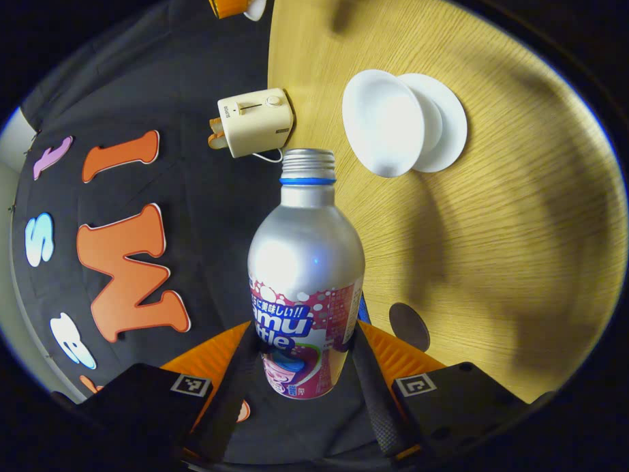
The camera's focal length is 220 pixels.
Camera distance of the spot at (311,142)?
39.0cm
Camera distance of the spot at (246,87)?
46.8cm
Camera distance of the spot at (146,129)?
40.4cm
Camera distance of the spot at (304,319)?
9.2cm
